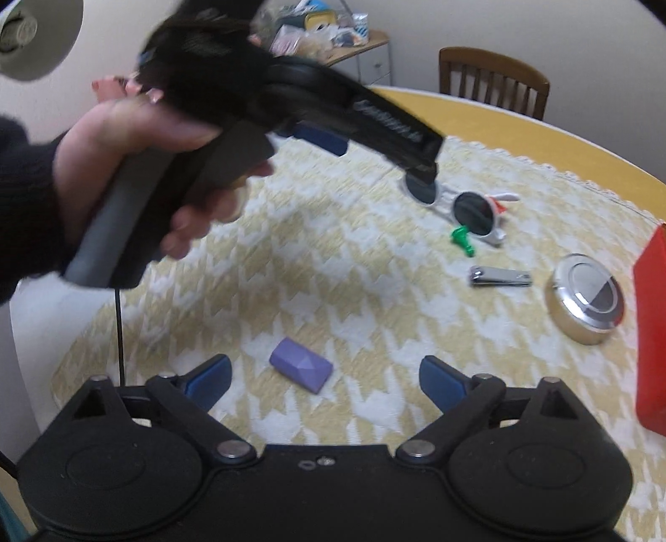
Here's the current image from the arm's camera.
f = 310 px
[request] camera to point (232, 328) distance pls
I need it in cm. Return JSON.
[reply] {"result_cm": 23.0}
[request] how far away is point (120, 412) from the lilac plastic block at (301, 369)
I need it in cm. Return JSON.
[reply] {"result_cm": 13.5}
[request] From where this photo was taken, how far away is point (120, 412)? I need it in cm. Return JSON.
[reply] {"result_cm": 5.9}
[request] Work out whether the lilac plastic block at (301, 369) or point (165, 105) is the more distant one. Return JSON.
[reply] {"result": "lilac plastic block at (301, 369)"}
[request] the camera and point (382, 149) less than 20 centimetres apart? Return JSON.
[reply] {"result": true}
